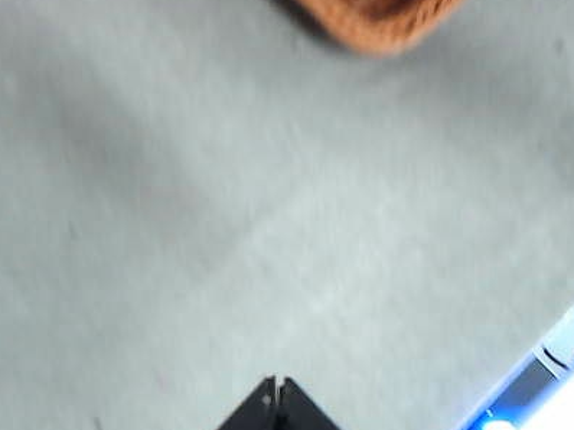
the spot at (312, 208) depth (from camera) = 421mm
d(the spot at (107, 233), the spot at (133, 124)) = 73mm
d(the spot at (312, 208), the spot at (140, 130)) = 122mm
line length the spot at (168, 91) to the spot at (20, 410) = 219mm
